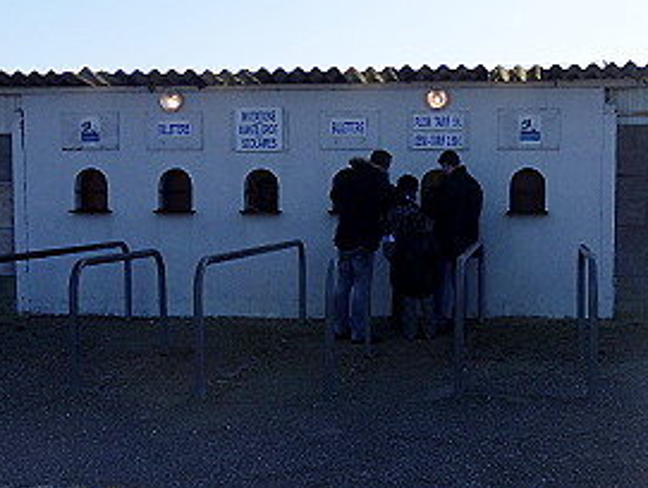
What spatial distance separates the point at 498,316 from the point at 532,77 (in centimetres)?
242

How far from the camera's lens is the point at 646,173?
1293 centimetres

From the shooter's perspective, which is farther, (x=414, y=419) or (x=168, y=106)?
(x=168, y=106)

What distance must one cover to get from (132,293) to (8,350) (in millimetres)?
2244

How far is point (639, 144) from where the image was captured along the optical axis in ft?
42.5

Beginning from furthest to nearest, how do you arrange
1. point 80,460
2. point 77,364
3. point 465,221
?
point 465,221 > point 77,364 > point 80,460

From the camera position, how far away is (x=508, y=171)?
13.2 m

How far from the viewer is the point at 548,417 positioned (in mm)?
8551

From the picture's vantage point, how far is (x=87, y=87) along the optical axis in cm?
1394

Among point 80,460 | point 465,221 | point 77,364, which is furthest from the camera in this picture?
point 465,221

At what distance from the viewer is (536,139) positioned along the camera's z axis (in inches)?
516

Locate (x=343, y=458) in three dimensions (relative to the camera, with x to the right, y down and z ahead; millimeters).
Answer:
(111, 1234, 7514)

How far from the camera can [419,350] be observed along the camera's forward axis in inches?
457

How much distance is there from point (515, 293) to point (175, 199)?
3733 millimetres

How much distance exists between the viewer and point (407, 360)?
11.1 metres

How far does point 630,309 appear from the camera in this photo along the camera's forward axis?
13.0 m

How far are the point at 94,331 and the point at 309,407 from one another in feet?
14.7

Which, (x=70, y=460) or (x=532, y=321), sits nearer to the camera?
(x=70, y=460)

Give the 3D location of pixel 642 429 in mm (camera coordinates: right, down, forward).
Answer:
(2002, 1166, 8173)

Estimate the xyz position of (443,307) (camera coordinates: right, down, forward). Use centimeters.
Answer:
(119, 63, 1296)

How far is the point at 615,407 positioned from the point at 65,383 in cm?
420

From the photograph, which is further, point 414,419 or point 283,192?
point 283,192

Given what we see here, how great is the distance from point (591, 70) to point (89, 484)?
755cm
